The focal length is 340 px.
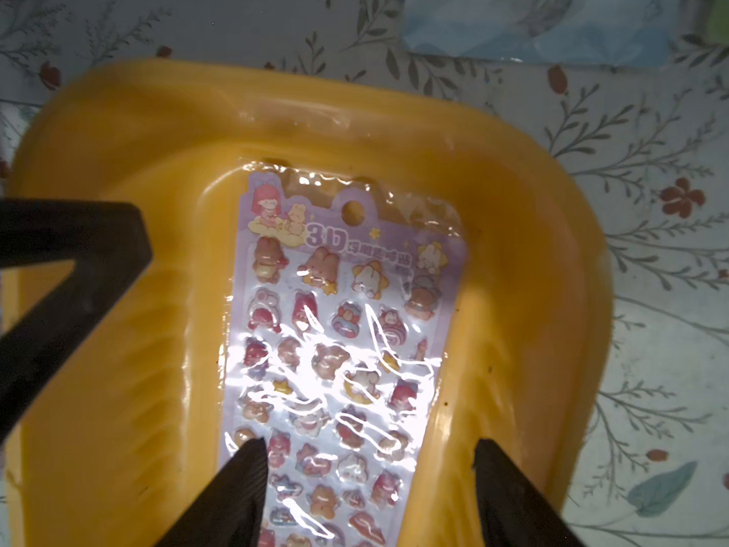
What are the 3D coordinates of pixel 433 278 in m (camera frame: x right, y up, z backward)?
(0.028, -0.002, -0.135)

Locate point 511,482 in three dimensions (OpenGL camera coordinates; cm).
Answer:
(3.3, -4.4, -7.7)

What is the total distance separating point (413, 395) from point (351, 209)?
8.1 centimetres

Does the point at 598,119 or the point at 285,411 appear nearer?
the point at 598,119

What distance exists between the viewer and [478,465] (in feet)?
0.309

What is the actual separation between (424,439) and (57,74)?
23.0 cm

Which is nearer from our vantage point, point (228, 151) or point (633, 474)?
point (228, 151)

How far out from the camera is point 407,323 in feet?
0.463

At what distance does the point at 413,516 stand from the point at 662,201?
0.548 feet

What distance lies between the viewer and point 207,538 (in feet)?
0.199

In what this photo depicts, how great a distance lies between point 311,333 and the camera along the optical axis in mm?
149

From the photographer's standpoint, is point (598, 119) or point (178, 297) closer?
point (598, 119)

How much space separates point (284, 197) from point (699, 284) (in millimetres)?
170

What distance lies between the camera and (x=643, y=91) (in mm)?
123

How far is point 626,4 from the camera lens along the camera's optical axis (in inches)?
4.66

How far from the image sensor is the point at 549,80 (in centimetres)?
12.7

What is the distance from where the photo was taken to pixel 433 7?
0.422ft

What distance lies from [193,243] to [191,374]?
57mm

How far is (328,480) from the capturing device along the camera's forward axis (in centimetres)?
16.7

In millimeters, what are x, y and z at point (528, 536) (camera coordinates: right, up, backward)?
(33, -49, -67)
